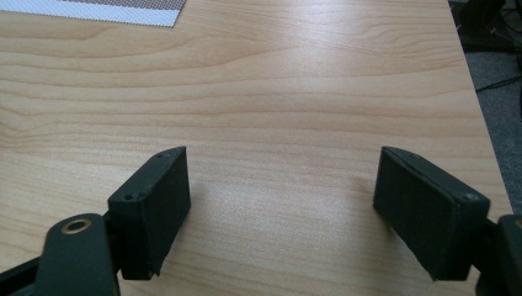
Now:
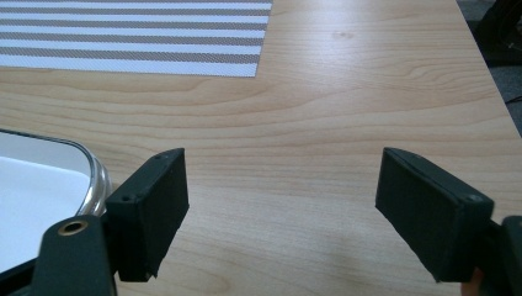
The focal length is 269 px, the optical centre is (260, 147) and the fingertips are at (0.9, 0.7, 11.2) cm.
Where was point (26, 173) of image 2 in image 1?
out of view
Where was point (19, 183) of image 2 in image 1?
out of view
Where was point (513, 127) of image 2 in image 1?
[477, 105]
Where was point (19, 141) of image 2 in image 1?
out of view
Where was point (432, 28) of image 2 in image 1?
out of view
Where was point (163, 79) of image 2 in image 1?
[55, 23]
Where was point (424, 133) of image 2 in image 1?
[369, 106]
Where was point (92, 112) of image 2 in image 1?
out of view
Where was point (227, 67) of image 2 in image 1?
[141, 12]
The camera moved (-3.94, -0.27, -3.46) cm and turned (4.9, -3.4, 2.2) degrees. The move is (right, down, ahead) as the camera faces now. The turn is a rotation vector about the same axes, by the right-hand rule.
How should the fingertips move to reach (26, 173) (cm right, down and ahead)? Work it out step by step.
Match in image 1: out of view, so can't triangulate
Depth by eye ≈ 15.6 cm
Right of the camera = (x − centre x) × depth / focal length = (26 − 260) × 15.6 / 269 = -13.6 cm
Down from the camera = (y − centre y) × depth / focal length = (173 − 147) × 15.6 / 269 = 1.5 cm
From the fingertips = (right, down, depth) − fingertips = (-13.6, 1.5, 15.6) − (0.9, 0.7, 11.2) = (-14.5, 0.8, 4.4) cm
Between the fingers? no
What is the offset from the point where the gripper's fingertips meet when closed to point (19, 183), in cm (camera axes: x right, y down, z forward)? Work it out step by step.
Match in image 1: out of view, so can't triangulate
Depth by eye ≈ 15.3 cm
Right of the camera ≈ -13.9 cm
Down from the camera ≈ 2.0 cm
From the fingertips = (right, down, depth) − fingertips = (-13.9, 2.0, 15.3) − (0.9, 0.7, 11.2) = (-14.8, 1.3, 4.1) cm
Between the fingers? no
